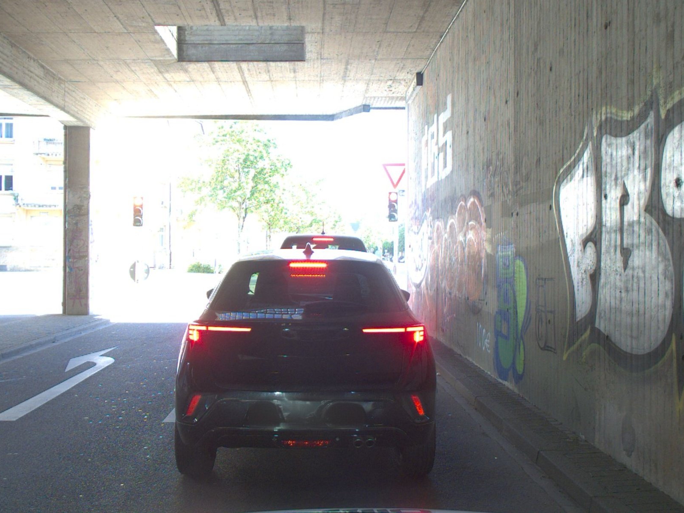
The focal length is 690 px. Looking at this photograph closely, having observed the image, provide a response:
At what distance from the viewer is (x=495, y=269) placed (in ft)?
27.5

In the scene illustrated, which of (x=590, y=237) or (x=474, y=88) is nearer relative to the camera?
(x=590, y=237)

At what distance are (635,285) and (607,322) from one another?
557 mm

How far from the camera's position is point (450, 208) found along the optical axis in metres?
11.0

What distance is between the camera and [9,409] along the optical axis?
6.69m

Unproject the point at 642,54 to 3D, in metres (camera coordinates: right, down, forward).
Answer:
(2.04, -1.31, 4.68)

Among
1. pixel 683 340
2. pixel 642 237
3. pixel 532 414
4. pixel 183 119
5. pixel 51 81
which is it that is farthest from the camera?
pixel 183 119

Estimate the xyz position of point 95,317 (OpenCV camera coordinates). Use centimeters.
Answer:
(-535, 126, 1495)

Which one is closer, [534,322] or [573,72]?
[573,72]

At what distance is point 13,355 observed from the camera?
32.6 feet

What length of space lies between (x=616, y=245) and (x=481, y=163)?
13.6ft

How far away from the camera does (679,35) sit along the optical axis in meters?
4.22

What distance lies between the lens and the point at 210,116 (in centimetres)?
1746

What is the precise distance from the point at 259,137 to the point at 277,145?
127 inches

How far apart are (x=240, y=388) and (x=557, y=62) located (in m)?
4.11

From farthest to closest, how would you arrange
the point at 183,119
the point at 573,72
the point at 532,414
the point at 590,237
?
1. the point at 183,119
2. the point at 532,414
3. the point at 573,72
4. the point at 590,237

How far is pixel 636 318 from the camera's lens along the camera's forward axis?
4.71 m

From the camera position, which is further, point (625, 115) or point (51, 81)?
point (51, 81)

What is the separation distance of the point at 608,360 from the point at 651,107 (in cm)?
180

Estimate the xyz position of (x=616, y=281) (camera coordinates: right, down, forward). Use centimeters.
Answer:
(201, 18, 508)

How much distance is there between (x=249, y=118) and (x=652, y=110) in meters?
13.9

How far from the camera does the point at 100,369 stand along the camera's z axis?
8929mm

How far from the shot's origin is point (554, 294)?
20.8 feet
